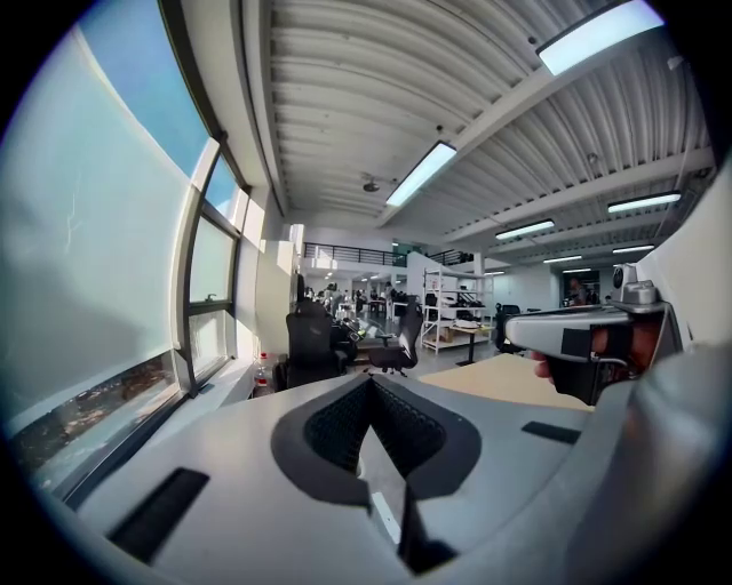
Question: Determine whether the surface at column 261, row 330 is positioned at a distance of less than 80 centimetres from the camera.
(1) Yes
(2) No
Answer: (2) No

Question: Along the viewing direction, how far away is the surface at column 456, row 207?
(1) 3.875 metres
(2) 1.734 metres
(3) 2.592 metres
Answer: (3) 2.592 metres

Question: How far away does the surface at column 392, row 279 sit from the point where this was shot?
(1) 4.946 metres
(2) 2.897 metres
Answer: (1) 4.946 metres

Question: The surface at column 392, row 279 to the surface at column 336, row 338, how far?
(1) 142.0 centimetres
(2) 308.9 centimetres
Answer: (2) 308.9 centimetres

